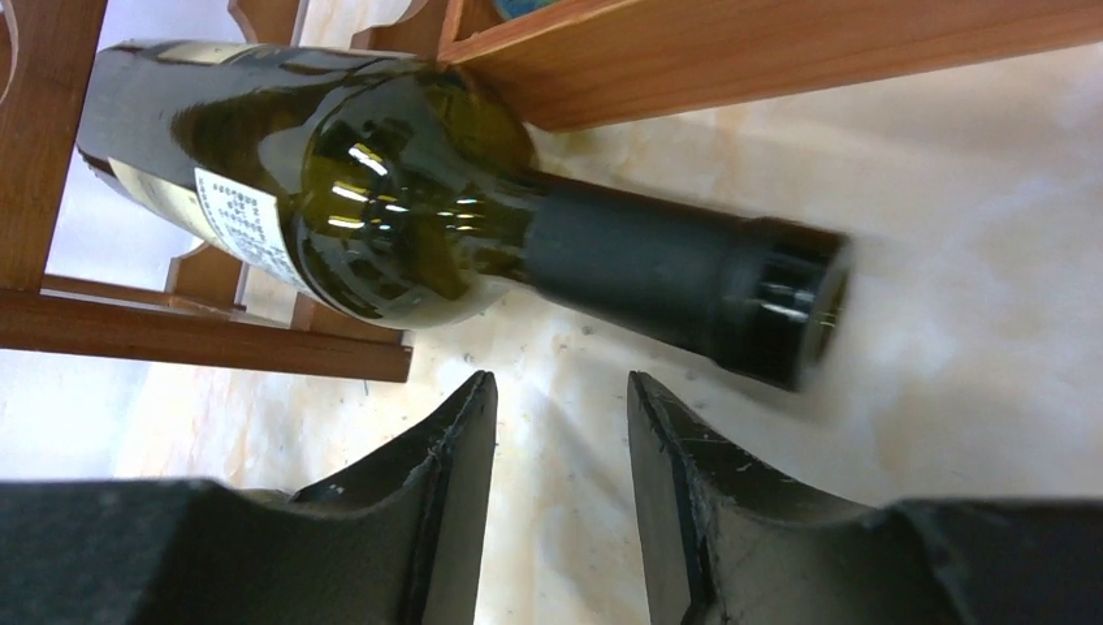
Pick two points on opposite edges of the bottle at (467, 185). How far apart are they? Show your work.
True size ≈ 6.1 cm
Endpoints: (433, 324), (491, 91)
Size in the image = √((491 − 433)² + (324 − 91)²) = 240 px
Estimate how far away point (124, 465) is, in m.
0.533
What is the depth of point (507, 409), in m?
0.186
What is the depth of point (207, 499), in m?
0.034
